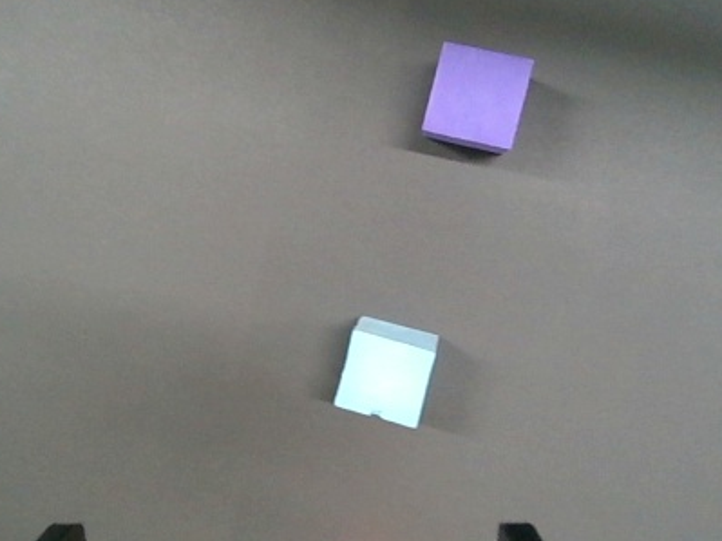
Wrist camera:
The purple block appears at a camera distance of 19 inches.
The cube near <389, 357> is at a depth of 19 inches.
